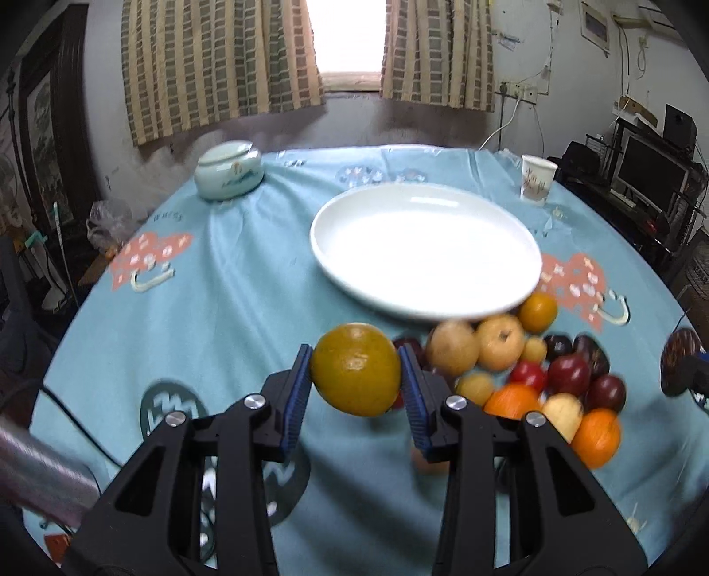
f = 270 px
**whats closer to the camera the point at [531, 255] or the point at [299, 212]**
The point at [531, 255].

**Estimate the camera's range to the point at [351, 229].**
32.8 cm.

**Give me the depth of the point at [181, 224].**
37.8 cm.

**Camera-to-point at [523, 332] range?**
21.2 cm.

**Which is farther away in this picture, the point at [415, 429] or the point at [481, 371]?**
The point at [481, 371].

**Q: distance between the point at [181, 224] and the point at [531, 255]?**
50.0 cm.

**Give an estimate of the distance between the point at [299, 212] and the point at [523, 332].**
32.2 cm.

